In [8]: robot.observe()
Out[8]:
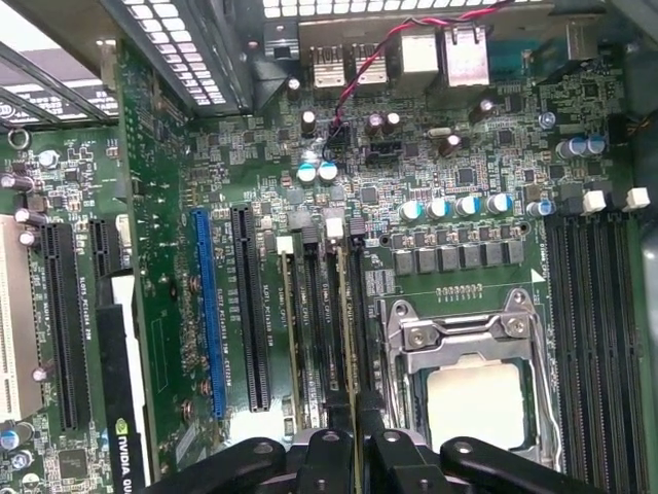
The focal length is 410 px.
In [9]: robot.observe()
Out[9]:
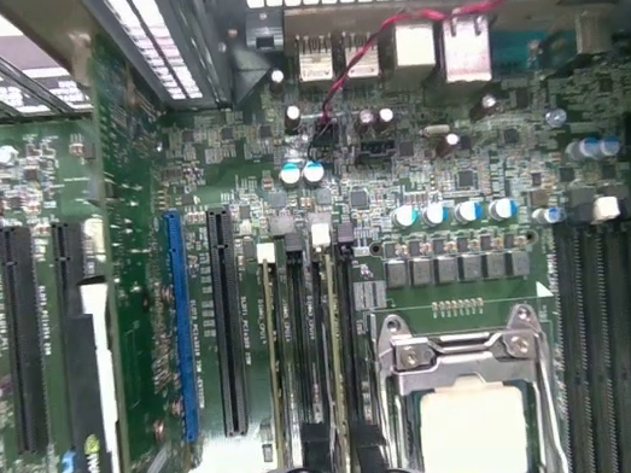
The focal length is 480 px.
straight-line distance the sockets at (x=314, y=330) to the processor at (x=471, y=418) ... 7.4 centimetres
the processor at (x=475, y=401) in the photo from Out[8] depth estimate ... 18.3 centimetres
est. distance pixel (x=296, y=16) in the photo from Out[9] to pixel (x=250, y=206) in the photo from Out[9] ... 7.4 centimetres
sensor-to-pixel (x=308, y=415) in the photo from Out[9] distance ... 19.4 centimetres
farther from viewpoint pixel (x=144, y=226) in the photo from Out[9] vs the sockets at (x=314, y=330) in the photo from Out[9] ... The sockets at (x=314, y=330) in the photo from Out[9]
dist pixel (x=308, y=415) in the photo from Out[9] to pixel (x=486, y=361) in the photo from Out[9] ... 7.7 centimetres
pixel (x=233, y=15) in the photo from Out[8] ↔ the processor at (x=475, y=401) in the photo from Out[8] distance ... 18.3 centimetres
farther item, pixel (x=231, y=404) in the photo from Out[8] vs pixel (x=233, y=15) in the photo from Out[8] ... Pixel (x=231, y=404) in the photo from Out[8]
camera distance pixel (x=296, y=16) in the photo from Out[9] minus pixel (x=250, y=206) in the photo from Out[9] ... -3.0 centimetres
